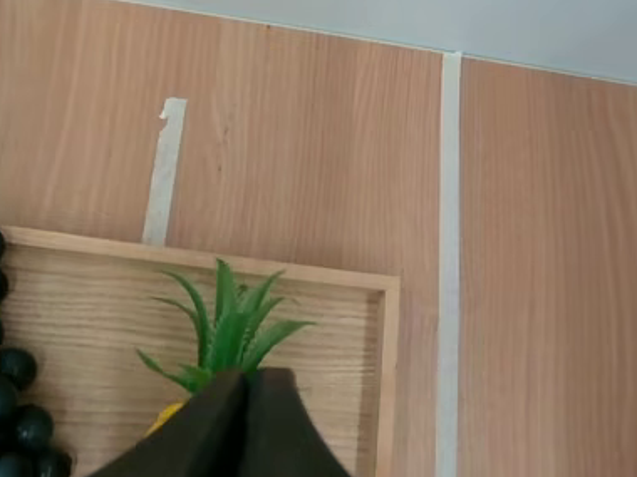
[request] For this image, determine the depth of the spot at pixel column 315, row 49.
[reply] About 16 inches.
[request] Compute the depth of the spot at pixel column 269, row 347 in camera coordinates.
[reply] About 11 inches.
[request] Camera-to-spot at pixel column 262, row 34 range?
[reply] About 15 inches.
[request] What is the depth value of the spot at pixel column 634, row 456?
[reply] About 14 inches.
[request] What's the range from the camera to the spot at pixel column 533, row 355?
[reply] About 14 inches.
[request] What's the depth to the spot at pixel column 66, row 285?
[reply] About 13 inches.
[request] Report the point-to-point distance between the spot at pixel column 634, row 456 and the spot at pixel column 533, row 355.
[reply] About 3 inches.
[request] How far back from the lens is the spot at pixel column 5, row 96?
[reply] About 14 inches.
